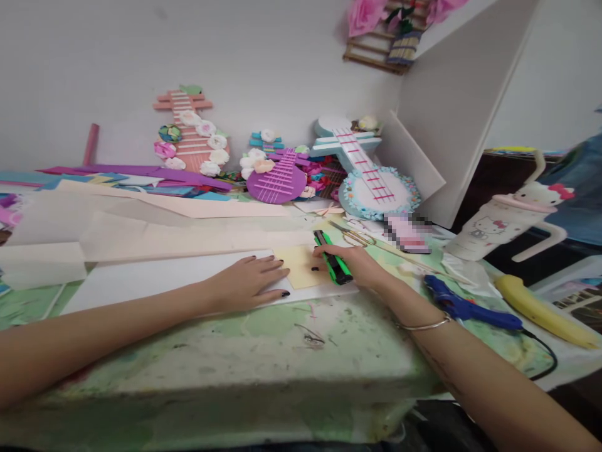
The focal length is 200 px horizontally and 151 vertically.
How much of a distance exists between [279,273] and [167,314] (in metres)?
0.16

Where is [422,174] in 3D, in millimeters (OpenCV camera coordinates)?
(365, -207, 640)

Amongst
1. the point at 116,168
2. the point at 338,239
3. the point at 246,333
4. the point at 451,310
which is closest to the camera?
the point at 246,333

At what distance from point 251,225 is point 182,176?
1.283ft

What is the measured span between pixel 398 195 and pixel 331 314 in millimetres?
534

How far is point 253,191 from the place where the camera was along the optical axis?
0.65m

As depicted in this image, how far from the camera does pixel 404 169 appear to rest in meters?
0.70

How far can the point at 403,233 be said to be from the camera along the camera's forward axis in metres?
0.55

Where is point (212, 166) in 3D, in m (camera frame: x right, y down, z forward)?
(-0.314, -0.277, 0.666)

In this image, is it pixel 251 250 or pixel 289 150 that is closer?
pixel 251 250

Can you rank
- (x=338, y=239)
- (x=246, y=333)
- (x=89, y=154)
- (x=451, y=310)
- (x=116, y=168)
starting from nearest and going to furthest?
(x=246, y=333), (x=451, y=310), (x=338, y=239), (x=116, y=168), (x=89, y=154)

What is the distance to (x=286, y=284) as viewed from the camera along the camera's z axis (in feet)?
1.05

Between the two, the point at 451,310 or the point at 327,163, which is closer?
the point at 451,310

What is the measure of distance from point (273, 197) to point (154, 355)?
0.54m

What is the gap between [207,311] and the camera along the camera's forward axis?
23.0cm

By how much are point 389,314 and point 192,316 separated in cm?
28.3

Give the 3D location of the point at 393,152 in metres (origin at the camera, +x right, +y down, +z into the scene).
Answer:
(0.322, -0.341, 0.731)

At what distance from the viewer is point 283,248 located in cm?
41.3

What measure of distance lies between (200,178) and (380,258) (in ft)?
2.14

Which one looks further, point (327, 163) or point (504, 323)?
point (327, 163)

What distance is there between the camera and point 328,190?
2.553 ft

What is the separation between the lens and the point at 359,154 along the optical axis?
26.55 inches

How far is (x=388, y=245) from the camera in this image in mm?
520
